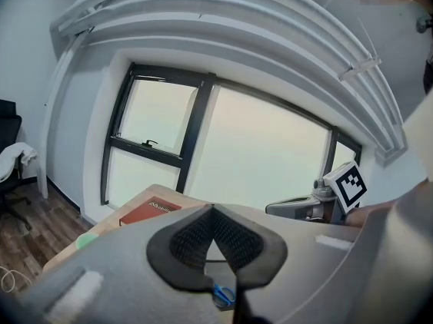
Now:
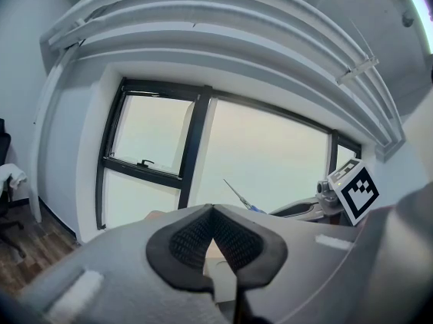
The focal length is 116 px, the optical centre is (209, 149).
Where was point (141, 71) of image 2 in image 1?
[149, 57]
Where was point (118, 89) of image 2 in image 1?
[127, 73]
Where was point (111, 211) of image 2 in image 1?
[114, 187]
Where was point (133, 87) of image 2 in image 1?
[141, 72]
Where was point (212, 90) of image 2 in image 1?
[216, 77]
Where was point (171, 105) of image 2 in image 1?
[176, 90]
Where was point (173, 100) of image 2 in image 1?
[178, 85]
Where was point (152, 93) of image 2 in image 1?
[159, 78]
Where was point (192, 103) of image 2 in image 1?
[196, 89]
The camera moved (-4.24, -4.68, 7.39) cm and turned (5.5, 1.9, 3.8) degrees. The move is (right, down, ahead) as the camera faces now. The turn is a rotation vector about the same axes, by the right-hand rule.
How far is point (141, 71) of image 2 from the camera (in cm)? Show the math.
Match in image 1: (149, 57)
Lens distortion: too large to triangulate
Depth by eye ≈ 84.6 cm
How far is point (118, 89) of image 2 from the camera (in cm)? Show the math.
Match in image 1: (127, 73)
Lens distortion: too large to triangulate
Depth by eye ≈ 92.4 cm
